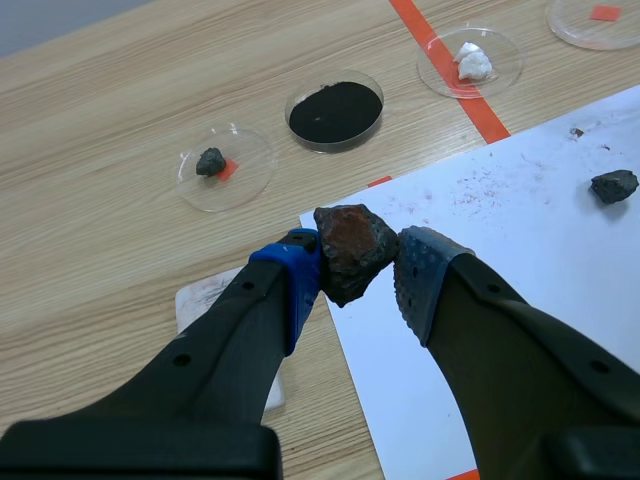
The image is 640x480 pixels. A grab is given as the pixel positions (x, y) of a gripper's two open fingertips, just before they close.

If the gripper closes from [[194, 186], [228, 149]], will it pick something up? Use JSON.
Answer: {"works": true}

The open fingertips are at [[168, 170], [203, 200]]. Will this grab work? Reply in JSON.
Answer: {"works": false, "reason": "misses"}

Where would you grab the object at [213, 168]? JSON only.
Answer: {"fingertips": [[197, 154], [233, 183]]}

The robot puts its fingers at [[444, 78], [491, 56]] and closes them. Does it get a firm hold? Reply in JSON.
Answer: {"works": true}

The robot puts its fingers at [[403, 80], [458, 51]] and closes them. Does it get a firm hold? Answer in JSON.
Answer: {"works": false, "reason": "finger_hits_object"}

